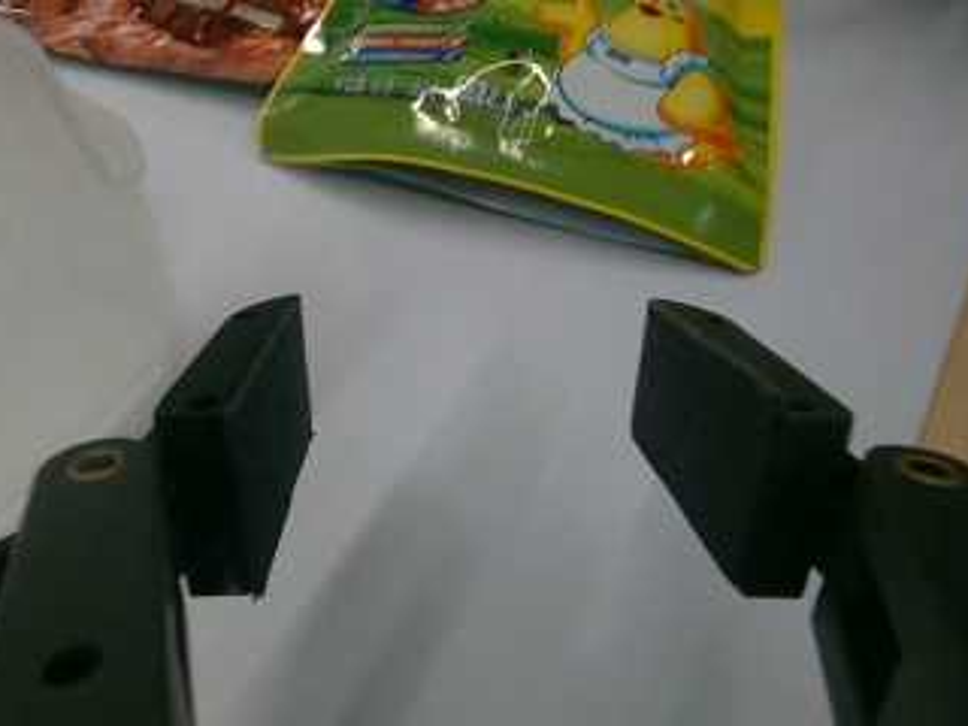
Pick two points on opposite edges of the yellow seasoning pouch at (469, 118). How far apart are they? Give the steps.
Physical span ≈ 15.4 cm
Opposite edges: (265, 106), (772, 136)
Apparent span = √((772 − 265)² + (136 − 106)²) = 508 px
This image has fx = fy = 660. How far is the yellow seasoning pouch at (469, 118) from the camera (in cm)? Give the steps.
Distance from the camera = focal length × physical span ÷ apparent span = 660 × 15.4 ÷ 508 = 20.0 cm
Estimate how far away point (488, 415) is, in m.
0.157
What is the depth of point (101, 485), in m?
0.070
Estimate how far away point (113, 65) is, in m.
0.227
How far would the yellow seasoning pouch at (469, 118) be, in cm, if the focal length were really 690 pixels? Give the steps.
Distance from the camera = focal length × physical span ÷ apparent span = 690 × 15.4 ÷ 508 = 20.9 cm
